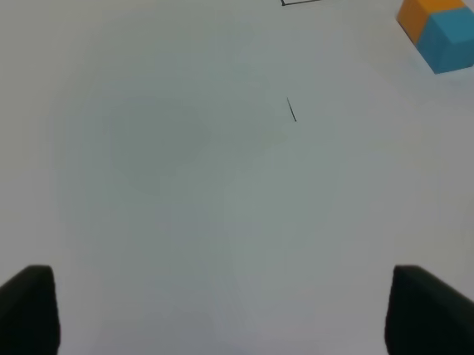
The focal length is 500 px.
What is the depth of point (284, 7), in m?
0.511
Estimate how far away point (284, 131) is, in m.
0.414
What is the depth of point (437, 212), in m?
0.367
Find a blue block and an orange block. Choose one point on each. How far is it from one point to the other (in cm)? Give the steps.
Blue block: at (445, 44), depth: about 43.4 cm
Orange block: at (425, 0), depth: about 45.4 cm
Difference across the image: about 4.5 cm
Depth difference = 45.4 - 43.4 = 2.0 cm
Total distance = sqrt(difference across the image^2 + depth difference^2) = sqrt(4.5^2 + 2.0^2) = 4.9 cm
